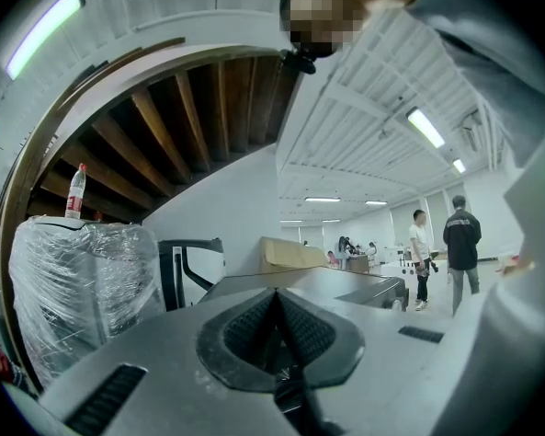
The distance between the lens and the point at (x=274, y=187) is 1.8 m.
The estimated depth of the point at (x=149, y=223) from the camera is 1.3 m.
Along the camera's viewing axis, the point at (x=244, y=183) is 1.7 m out.
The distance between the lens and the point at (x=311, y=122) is 1.4 m.
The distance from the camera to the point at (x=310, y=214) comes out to 4.7 m.
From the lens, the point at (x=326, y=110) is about 1.5 m away.
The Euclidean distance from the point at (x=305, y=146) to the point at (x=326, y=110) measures 0.7 m.
